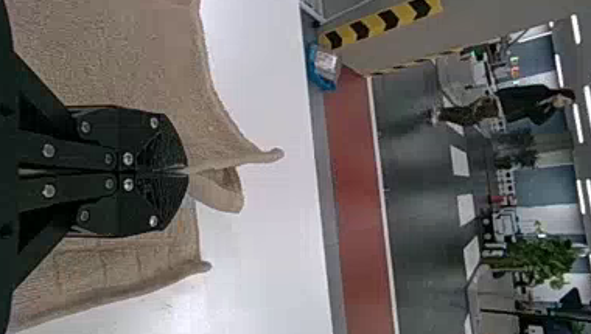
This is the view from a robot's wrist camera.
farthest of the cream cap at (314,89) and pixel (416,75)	not in this picture
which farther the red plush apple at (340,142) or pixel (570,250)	no red plush apple visible
the towel at (122,55) depth	1 foot
which farther pixel (153,331) or pixel (318,250)	pixel (318,250)
which farther pixel (425,280) or pixel (237,2)	pixel (425,280)
